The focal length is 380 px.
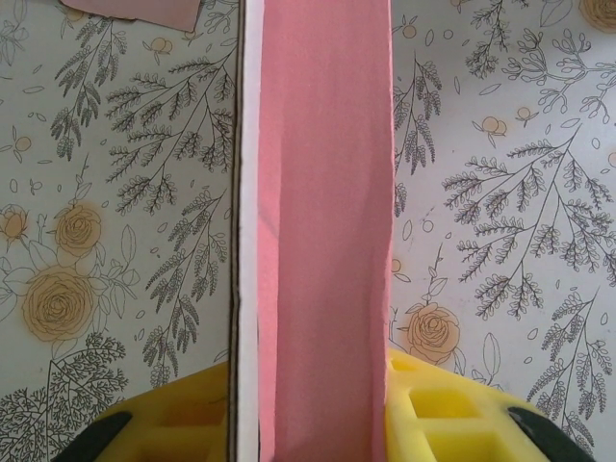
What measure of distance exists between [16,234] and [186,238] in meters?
0.098

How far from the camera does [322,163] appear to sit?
0.254ft

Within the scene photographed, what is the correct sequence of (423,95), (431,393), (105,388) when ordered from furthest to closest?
(423,95) → (105,388) → (431,393)

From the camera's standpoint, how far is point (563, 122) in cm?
20.8

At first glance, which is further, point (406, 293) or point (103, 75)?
point (103, 75)

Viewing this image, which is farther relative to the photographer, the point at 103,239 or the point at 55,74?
the point at 55,74

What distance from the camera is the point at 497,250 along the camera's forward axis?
0.197 m

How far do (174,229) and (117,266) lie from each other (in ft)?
0.120

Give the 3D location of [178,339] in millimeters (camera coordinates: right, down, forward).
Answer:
(-69, 56, 195)

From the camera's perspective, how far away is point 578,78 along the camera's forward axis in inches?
8.35

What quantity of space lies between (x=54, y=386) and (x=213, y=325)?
89mm

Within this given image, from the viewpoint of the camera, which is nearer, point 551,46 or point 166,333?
point 166,333

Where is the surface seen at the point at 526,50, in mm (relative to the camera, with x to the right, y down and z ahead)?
(125, -106, 217)

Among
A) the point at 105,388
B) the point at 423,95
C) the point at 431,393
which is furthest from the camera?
the point at 423,95

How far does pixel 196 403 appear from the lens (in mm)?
72

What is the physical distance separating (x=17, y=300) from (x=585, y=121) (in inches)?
12.95

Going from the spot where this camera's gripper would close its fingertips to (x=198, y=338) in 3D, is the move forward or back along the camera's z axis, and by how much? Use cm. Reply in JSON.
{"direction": "forward", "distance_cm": 10.1}

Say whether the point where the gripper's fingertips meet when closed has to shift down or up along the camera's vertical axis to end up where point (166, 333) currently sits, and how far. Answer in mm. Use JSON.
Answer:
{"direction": "down", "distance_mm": 19}

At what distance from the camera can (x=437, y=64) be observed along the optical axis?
21.7cm

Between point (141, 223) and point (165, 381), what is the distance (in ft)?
0.280

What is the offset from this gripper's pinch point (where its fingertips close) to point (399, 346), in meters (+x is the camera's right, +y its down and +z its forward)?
(0.043, 0.024, 0.096)

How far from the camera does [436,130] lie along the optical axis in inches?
8.27

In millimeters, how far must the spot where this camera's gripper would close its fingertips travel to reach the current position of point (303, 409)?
23

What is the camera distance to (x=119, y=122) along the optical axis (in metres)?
0.219

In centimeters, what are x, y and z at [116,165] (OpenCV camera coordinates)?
(-11.2, -3.8, 21.5)

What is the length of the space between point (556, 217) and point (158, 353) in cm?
22.3

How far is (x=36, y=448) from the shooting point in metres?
0.189
